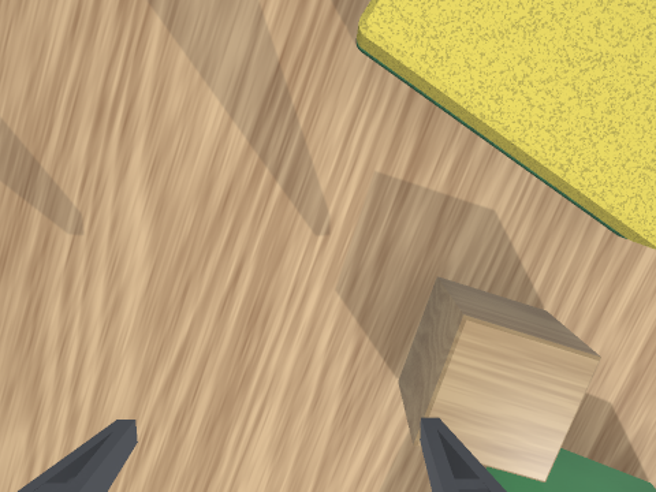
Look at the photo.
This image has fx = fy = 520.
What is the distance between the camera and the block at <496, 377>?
About 14.2cm.
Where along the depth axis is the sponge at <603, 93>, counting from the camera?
About 13.7cm.
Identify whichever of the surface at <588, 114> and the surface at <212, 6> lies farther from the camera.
The surface at <212, 6> is more distant.
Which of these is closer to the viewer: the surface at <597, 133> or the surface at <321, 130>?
Going with the surface at <597, 133>.
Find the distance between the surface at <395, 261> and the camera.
It's roughly 17.9cm from the lens.
